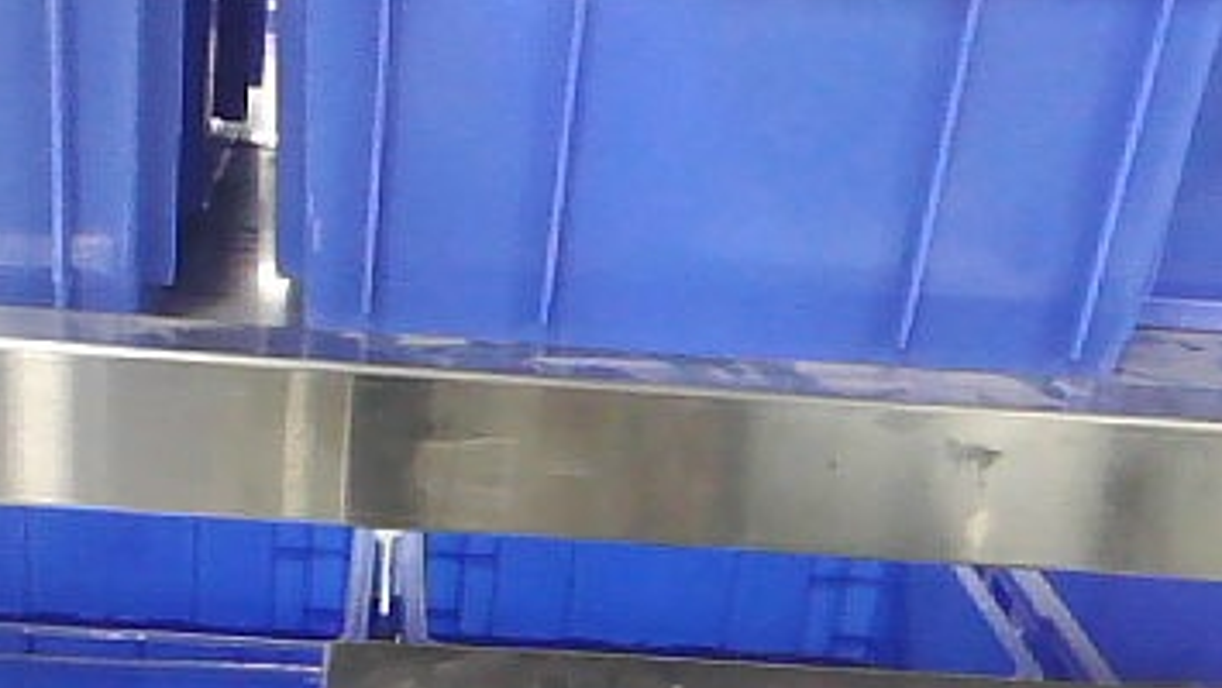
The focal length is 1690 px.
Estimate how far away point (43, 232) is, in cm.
59.8
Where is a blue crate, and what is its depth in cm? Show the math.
Position in the image: (783, 122)
Opposite edges: (285, 58), (1187, 129)
Span in pixels = √((1187 − 285)² + (129 − 58)²) = 905 px
True span ≈ 31.8 cm
Depth = focal length × true span / span in pixels = 1690 × 31.8 / 905 = 59.4 cm
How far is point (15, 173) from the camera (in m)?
0.590
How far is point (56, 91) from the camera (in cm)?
57.4
